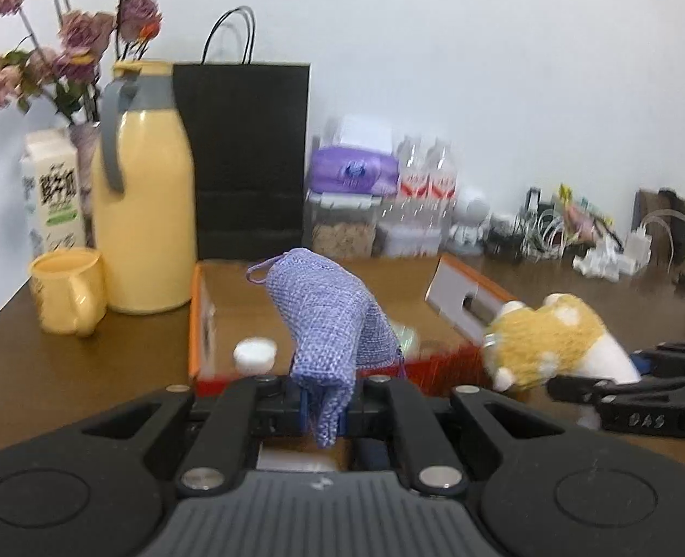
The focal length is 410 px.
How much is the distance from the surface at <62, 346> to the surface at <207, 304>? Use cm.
18.3
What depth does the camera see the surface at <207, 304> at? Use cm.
42.9
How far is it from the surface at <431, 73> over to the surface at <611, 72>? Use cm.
60.8
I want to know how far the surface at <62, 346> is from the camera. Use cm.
37.6
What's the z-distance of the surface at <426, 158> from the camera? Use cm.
76.3
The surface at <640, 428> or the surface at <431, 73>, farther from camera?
surface at <431, 73>
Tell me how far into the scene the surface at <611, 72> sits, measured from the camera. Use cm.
83.2
